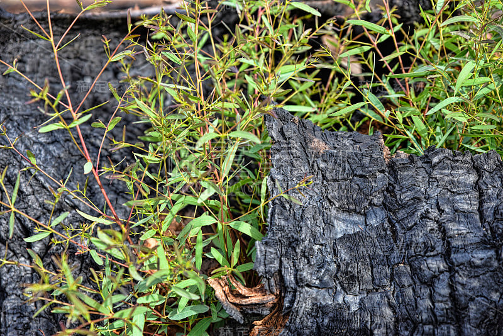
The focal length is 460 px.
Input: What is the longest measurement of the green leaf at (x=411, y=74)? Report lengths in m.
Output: 0.058 m
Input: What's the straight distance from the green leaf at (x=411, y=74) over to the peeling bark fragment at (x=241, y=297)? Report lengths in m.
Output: 0.344 m
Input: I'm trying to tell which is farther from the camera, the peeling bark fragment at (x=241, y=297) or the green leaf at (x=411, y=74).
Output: The green leaf
